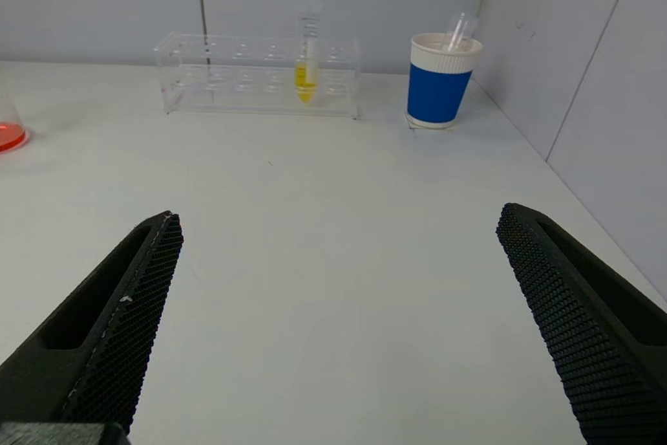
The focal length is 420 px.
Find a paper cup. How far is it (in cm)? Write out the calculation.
Position in the image: (441, 66)
Edges: (441, 128), (446, 50)
Apparent size = √((446 - 441)² + (128 - 50)²) = 78 px
Physical size ≈ 8.9 cm
Depth = focal length × physical size / apparent size = 420 × 8.9 / 78 = 47.9 cm
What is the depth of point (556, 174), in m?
0.43
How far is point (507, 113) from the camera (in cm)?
54.2
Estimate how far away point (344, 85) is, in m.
0.58
